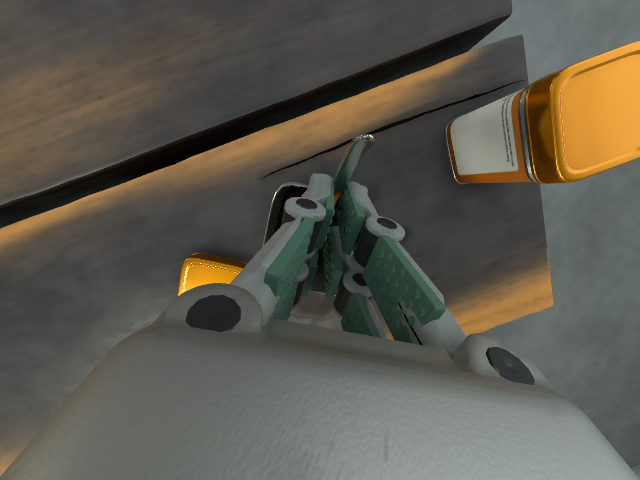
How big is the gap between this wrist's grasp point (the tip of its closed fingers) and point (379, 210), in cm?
16.3

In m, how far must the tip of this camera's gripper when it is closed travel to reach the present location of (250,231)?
0.164

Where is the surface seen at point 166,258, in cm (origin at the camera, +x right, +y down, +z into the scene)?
(-18.1, 2.2, 26.8)

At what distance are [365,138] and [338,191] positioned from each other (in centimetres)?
4.5

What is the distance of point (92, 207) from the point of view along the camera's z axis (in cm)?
24.9

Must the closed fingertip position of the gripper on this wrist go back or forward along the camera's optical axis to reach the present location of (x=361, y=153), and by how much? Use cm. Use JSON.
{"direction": "back", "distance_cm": 2.8}

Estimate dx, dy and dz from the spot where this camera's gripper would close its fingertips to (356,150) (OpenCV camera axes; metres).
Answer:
(0.011, -0.033, -0.031)

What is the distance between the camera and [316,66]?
0.772 ft

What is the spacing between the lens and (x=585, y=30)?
944mm

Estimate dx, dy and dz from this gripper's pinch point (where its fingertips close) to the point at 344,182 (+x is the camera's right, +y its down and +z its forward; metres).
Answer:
(0.008, -0.026, -0.005)

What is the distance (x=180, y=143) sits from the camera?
0.825 feet

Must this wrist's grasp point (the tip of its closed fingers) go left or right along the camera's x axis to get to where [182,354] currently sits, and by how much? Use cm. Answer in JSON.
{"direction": "left", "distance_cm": 2.3}

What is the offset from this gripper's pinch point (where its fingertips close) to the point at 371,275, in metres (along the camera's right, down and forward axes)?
(0.014, 0.019, -0.044)

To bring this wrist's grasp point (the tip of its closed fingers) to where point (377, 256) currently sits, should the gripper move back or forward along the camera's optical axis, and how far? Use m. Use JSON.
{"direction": "back", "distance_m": 0.046}

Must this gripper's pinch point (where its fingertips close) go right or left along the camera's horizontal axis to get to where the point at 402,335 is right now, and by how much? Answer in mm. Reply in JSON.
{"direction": "right", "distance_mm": 19}

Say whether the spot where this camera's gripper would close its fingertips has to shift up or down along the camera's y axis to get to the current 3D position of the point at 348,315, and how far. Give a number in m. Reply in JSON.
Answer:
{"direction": "down", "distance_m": 0.038}

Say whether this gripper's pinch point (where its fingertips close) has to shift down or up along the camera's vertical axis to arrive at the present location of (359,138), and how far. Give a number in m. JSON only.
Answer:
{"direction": "up", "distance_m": 0.034}

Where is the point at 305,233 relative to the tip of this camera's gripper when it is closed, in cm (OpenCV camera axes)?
(-0.9, 0.4, -5.9)
